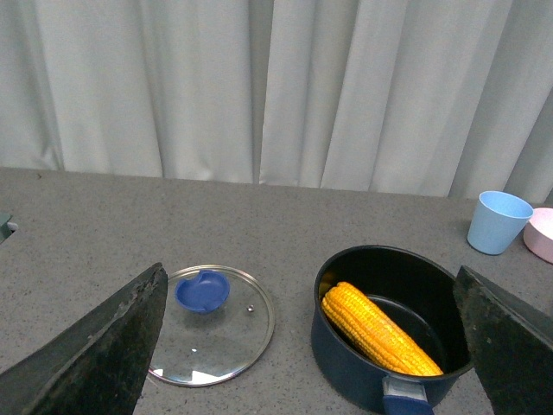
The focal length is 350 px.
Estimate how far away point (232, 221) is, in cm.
59.1
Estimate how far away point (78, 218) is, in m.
0.571
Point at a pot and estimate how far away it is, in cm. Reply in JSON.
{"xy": [411, 289], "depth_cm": 42.6}
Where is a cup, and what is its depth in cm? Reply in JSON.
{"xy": [502, 213], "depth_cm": 51.6}
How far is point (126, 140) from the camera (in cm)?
65.8
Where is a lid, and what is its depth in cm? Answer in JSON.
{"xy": [210, 343], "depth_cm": 39.1}
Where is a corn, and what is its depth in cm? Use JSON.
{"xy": [371, 330], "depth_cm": 35.5}
